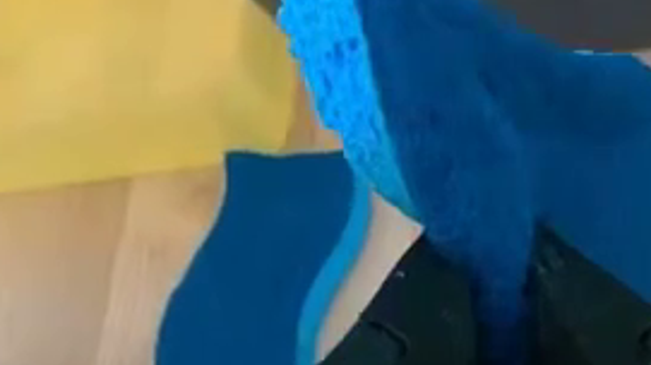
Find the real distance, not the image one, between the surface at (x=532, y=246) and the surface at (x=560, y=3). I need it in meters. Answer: Estimated: 0.232 m.
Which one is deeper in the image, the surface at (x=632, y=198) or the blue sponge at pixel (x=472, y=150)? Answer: The surface at (x=632, y=198) is more distant.
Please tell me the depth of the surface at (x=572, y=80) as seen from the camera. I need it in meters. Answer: Around 0.113 m.
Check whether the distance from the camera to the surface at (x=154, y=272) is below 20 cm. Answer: Nope
